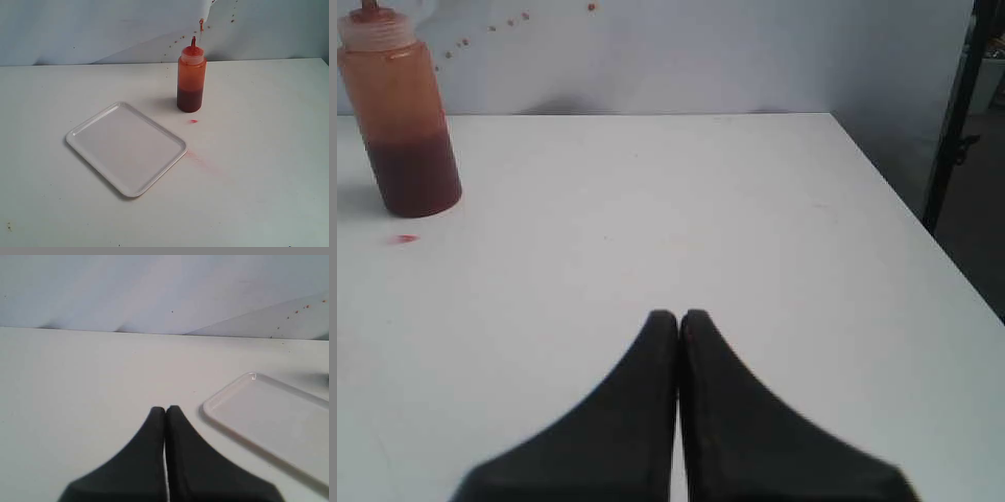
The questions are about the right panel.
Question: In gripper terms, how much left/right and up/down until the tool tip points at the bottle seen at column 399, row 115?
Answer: It needs 205 millimeters left and 16 millimeters up.

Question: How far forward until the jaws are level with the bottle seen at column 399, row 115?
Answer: Around 305 millimeters forward.

